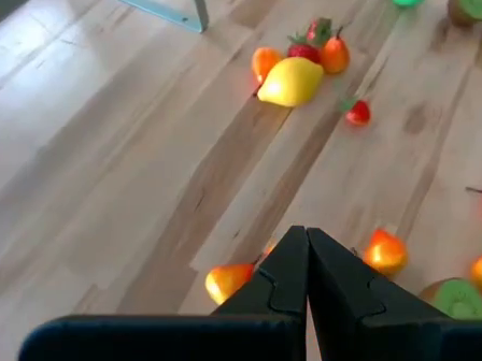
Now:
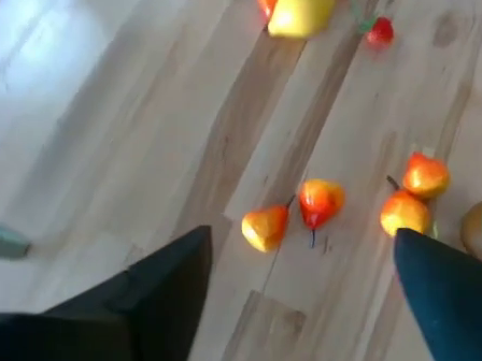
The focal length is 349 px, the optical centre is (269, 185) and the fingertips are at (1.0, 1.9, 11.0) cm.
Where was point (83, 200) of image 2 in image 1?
[49, 232]
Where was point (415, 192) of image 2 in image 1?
[375, 267]
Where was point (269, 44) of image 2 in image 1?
[257, 107]
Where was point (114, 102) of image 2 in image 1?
[99, 140]
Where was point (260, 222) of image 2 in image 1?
[224, 279]
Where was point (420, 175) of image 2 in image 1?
[380, 251]
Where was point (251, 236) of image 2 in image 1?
[213, 292]
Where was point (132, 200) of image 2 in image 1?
[100, 238]
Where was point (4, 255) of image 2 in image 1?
out of view
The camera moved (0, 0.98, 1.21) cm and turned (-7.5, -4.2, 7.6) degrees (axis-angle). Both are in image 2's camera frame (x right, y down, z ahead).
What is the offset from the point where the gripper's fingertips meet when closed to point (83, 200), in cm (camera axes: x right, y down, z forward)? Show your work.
In image 1: (49, 232)
Lens distortion: small
With the camera's turn undone = (49, 232) rotated by (7.5, 4.2, -7.6) degrees = (91, 211)
Disparity in y = 211 − 200 = 11 px
Pixels from centre = 211 − 185 = 26 px
Depth = (focal length × move down − pixels from centre × move ahead) / disparity = (349 × 0.98 − 26 × 1.21) / 11 = (342.02 − 31.46) / 11 = 310.56 / 11 = 28.2 cm
Right of the camera ≈ -15.2 cm
Down from the camera ≈ 1.2 cm
From the fingertips = (right, down, depth) − fingertips = (-15.2, 1.2, 28.2) − (1.0, 1.9, 11.0) = (-16.2, -0.7, 17.2) cm
Between the fingers? no
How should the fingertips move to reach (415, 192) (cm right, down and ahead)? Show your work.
In image 1: (375, 267)
Lens distortion: small
With the camera's turn undone = (375, 267) rotated by (7.5, 4.2, -7.6) degrees = (408, 205)
Disparity in y = 205 − 192 = 13 px
Pixels from centre = 205 − 185 = 20 px
Depth = (focal length × move down − pixels from centre × move ahead) / disparity = (349 × 0.98 − 20 × 1.21) / 13 = (342.02 − 24.2) / 13 = 317.82 / 13 = 24.4 cm
Right of the camera = (x − centre x) × depth / focal length = (415 − 269) × 24.4 / 349 = 10.2 cm
Down from the camera = (y − centre y) × depth / focal length = (192 − 185) × 24.4 / 349 = 0.5 cm
From the fingertips = (right, down, depth) − fingertips = (10.2, 0.5, 24.4) − (1.0, 1.9, 11.0) = (9.2, -1.4, 13.4) cm
Between the fingers? no
